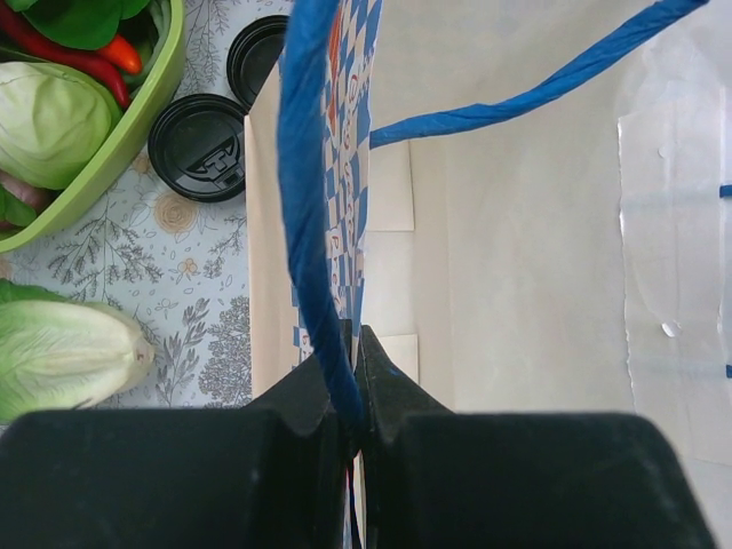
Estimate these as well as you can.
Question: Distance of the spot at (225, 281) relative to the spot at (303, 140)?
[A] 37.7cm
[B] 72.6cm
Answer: [A] 37.7cm

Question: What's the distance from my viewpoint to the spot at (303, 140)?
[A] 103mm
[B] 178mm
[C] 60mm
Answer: [C] 60mm

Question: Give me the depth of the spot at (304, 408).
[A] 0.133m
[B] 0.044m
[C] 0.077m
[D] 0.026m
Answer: [C] 0.077m

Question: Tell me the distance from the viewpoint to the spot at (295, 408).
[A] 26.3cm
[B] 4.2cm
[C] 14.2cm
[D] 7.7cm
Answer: [D] 7.7cm

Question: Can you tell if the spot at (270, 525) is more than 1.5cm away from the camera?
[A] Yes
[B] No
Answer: [A] Yes

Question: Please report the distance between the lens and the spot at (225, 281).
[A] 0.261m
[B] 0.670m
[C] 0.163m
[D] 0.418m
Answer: [D] 0.418m

